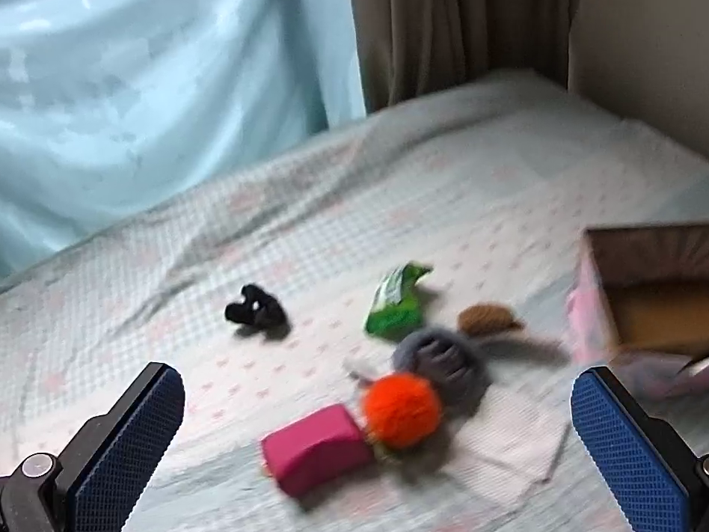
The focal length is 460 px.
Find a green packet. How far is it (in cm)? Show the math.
Position in the image: (398, 303)
Opposite edges: (391, 336), (404, 265)
Apparent size = sqrt((404 - 391)**2 + (336 - 265)**2) = 72 px
Physical size ~ 9.1 cm
Distance from the camera = focal length * physical size / apparent size = 460 * 9.1 / 72 = 58.1 cm
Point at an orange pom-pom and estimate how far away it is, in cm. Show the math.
Position in the image: (402, 411)
Opposite edges: (363, 423), (440, 398)
Apparent size = sqrt((440 - 363)**2 + (423 - 398)**2) = 81 px
Physical size ~ 7.9 cm
Distance from the camera = focal length * physical size / apparent size = 460 * 7.9 / 81 = 44.9 cm
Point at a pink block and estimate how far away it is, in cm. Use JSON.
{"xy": [314, 457], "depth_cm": 40.5}
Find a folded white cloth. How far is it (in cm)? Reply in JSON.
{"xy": [518, 441], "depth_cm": 41.6}
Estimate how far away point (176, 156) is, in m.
0.97
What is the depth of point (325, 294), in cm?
62.1
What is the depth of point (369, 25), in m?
0.89
